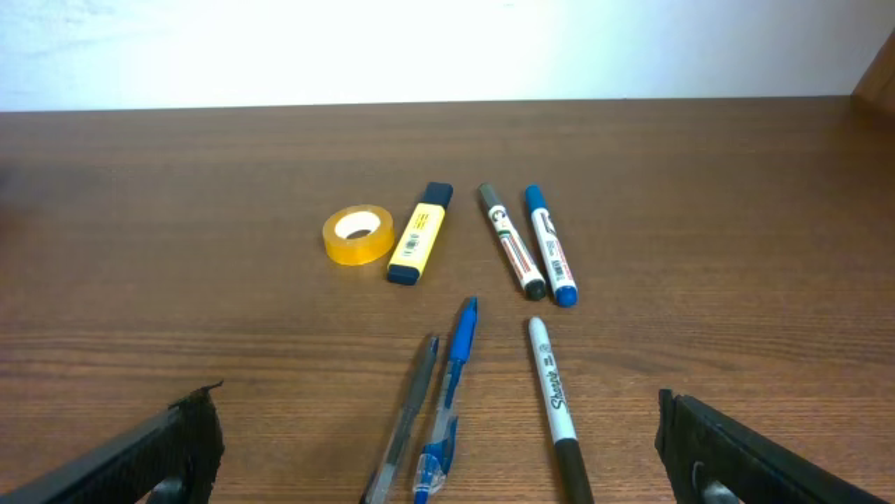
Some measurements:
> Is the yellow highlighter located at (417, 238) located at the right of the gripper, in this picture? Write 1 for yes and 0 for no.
0
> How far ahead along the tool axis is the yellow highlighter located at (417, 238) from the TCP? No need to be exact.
About 25 cm, forward only.
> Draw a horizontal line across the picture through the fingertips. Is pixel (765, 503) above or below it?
Pixel (765, 503) appears below the fingertips in the picture.
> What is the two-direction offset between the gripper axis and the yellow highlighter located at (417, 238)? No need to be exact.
You'd move 2 cm to the left and 7 cm down.
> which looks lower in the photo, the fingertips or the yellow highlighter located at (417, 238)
The fingertips are lower in the photo.
